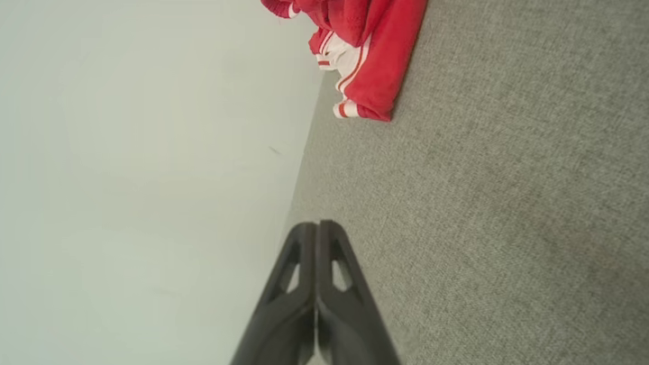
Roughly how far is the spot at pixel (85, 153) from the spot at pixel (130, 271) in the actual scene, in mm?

190 millimetres

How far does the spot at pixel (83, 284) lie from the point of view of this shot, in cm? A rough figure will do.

64 centimetres

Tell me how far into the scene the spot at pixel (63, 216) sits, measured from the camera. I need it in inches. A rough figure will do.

23 inches

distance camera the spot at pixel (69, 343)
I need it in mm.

681 millimetres

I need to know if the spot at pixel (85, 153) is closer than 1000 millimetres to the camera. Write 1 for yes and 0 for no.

1

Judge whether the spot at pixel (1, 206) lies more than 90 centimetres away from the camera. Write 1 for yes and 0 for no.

0

